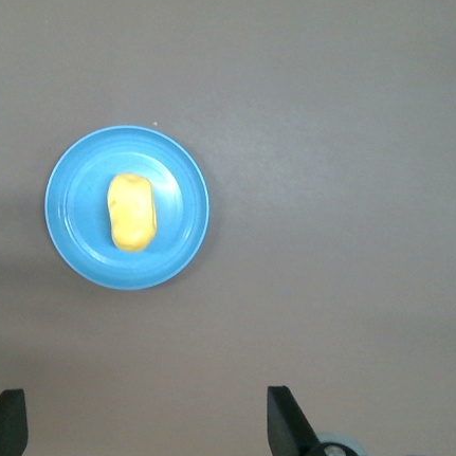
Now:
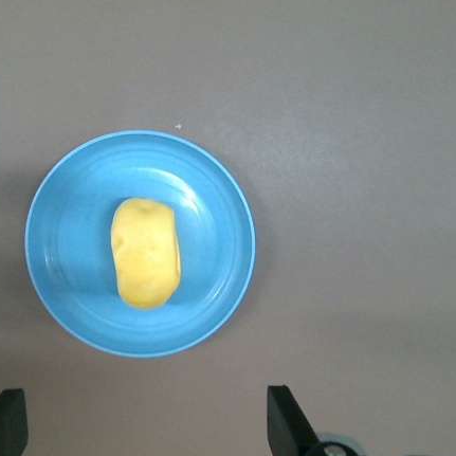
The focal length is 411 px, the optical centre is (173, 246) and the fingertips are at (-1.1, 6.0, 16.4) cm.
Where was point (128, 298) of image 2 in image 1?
[119, 242]
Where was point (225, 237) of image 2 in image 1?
[189, 202]
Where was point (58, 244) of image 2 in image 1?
[68, 208]
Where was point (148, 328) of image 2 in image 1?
[134, 269]
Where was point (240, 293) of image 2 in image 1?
[199, 243]
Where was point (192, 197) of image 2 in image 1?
[165, 175]
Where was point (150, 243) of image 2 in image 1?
[135, 203]
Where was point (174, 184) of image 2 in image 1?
[152, 165]
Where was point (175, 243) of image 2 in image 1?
[152, 205]
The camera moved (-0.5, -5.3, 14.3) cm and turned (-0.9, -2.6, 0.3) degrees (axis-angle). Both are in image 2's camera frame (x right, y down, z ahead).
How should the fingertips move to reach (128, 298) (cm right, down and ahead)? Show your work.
Same point in image 1: (119, 242)
Lens distortion: small
With the camera's turn undone = (119, 242) rotated by (0.9, 2.6, -0.3) degrees = (138, 236)
Disparity in y = 236 - 298 = -62 px
Pixels from centre = 236 - 246 = -10 px
Depth = (focal length * move down - pixels from centre * move ahead) / disparity = (411 * (-5.3) - (-10) * 14.3) / (-62) = (-2178.3 - (-143)) / (-62) = -2035.3 / (-62) = 32.8 cm
Right of the camera = (x - centre x) * depth / focal length = (128 - 173) * 32.8 / 411 = -3.6 cm
Down from the camera = (y - centre y) * depth / focal length = (298 - 246) * 32.8 / 411 = 4.1 cm
Offset = (right, down, depth) - fingertips = (-3.6, 4.1, 32.8) - (-1.1, 6.0, 16.4) = (-2.5, -1.9, 16.4) cm
If I closed now, would that point be between the fingertips? no
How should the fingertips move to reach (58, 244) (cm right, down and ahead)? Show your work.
Same point in image 1: (68, 208)
Lens distortion: small
With the camera's turn undone = (68, 208) rotated by (0.9, 2.6, -0.3) degrees = (87, 202)
Disparity in y = 202 - 244 = -42 px
Pixels from centre = 202 - 246 = -44 px
Depth = (focal length * move down - pixels from centre * move ahead) / disparity = (411 * (-5.3) - (-44) * 14.3) / (-42) = (-2178.3 - (-629.2)) / (-42) = -1549.1 / (-42) = 36.9 cm
Right of the camera = (x - centre x) * depth / focal length = (58 - 173) * 36.9 / 411 = -10.3 cm
Down from the camera = (y - centre y) * depth / focal length = (244 - 246) * 36.9 / 411 = -0.2 cm
Offset = (right, down, depth) - fingertips = (-10.3, -0.2, 36.9) - (-1.1, 6.0, 16.4) = (-9.2, -6.2, 20.5) cm
If I closed now, would that point be between the fingertips? no
